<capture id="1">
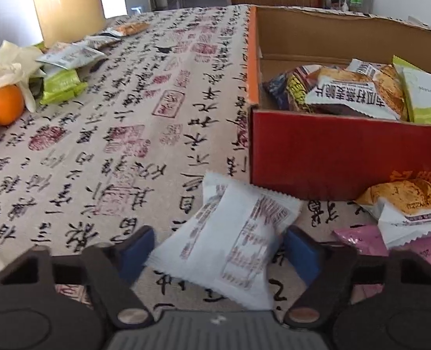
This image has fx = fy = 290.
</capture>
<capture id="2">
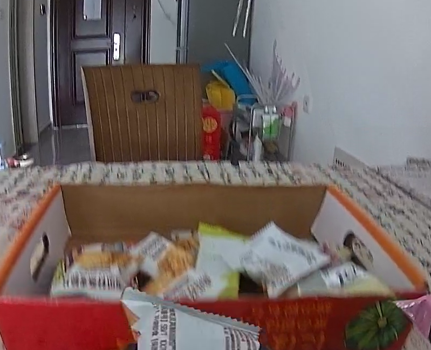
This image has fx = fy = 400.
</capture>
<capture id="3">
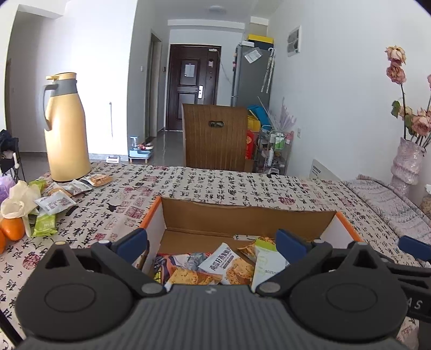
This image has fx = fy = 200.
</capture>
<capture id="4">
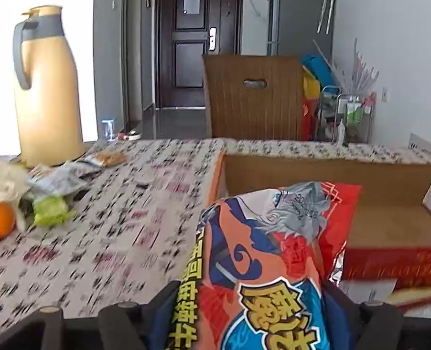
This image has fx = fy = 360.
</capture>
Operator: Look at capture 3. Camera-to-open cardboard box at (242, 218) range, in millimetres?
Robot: Roughly 332 mm
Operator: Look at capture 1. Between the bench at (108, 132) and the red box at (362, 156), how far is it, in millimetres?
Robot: Roughly 209 mm
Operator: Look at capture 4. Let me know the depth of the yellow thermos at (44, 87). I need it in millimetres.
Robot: Roughly 594 mm
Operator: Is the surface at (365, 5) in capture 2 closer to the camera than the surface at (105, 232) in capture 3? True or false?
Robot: False
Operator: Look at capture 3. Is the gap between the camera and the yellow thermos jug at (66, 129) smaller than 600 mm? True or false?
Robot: True
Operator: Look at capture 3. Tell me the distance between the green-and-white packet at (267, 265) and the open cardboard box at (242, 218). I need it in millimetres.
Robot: Roughly 100 mm
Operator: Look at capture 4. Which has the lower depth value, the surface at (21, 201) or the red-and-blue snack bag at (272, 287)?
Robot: The red-and-blue snack bag at (272, 287)
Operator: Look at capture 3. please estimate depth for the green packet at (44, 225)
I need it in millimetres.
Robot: Roughly 274 mm
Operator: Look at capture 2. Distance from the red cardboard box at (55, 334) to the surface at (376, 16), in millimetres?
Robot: Roughly 1525 mm
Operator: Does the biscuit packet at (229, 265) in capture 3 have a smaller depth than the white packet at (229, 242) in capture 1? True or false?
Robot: False
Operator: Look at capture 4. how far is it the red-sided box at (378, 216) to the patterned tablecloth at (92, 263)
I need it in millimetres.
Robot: Roughly 368 mm
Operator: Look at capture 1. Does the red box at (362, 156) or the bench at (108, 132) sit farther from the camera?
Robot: The bench
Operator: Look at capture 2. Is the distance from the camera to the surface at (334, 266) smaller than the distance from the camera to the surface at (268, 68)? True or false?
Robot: True
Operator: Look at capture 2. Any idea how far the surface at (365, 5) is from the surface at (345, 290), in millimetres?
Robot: Roughly 1486 mm
